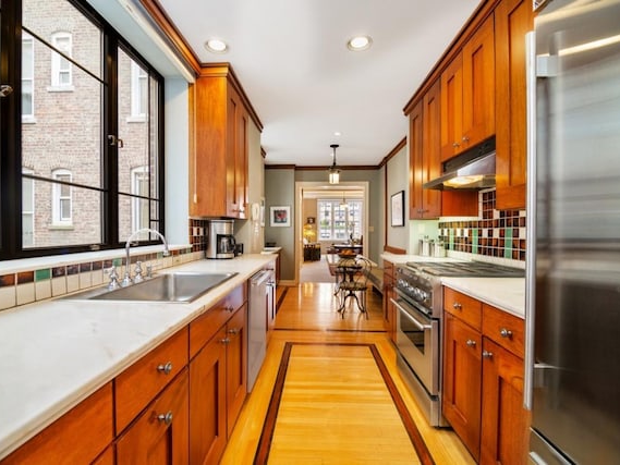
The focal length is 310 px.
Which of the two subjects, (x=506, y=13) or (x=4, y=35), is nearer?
(x=4, y=35)

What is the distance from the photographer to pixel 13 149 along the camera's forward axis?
1.31 meters

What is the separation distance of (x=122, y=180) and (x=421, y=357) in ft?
7.90

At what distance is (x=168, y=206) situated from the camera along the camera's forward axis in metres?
2.60

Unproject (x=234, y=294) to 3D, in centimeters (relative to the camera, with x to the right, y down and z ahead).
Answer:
(-44, 36, 176)

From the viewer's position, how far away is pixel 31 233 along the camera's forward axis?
1.44 meters

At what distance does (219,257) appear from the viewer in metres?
2.94

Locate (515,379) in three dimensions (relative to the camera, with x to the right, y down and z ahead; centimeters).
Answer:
(79, 57, 119)

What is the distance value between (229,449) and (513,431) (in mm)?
1362

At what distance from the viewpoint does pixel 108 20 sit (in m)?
1.88

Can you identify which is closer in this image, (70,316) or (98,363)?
(98,363)

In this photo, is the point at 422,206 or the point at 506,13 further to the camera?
the point at 422,206

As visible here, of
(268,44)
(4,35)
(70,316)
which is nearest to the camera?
(70,316)

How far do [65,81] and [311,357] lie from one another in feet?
8.95

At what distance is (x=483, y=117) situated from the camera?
1.93 m

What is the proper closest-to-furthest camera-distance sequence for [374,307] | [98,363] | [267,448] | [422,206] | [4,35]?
[98,363], [4,35], [267,448], [422,206], [374,307]

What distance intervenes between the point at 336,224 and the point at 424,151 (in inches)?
443

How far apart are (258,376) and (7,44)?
2460mm

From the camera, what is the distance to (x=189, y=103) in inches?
102

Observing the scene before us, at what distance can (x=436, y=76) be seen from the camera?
8.45 ft

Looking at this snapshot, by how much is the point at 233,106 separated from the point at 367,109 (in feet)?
4.95

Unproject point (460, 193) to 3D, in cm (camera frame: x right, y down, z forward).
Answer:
(128, -34, 264)

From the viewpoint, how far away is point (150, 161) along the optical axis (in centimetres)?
252
